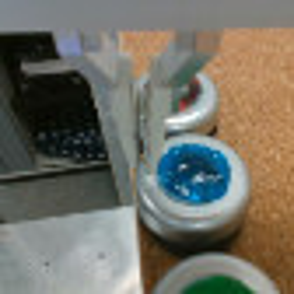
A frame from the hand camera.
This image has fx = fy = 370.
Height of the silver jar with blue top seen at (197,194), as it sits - 0.044 m.
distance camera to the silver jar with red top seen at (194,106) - 0.253 m.
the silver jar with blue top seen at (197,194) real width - 0.059 m.
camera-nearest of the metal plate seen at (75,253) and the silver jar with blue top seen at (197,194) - The silver jar with blue top.
